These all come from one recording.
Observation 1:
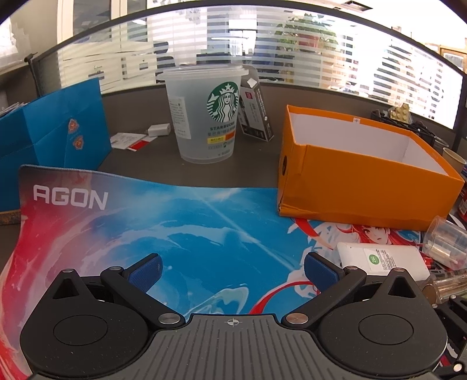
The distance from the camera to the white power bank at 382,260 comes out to 17 centimetres.
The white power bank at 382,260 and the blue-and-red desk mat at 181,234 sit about 23 centimetres from each other.
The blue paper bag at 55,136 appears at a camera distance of 24 centimetres.
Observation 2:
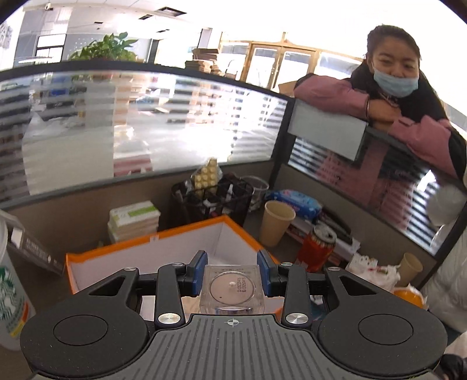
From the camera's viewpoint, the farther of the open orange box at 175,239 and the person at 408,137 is the person.
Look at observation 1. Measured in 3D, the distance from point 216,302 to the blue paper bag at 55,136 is 33 centimetres.
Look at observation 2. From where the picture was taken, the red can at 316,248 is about 40 centimetres away.
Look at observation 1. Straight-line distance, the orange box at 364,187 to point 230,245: 17 centimetres.
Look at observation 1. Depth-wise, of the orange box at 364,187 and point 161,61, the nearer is the orange box at 364,187.
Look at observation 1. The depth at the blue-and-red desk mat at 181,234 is 25 centimetres.
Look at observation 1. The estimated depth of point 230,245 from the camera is 24 centimetres.
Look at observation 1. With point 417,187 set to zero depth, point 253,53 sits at 21 centimetres.
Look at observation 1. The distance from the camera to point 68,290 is 7 centimetres.
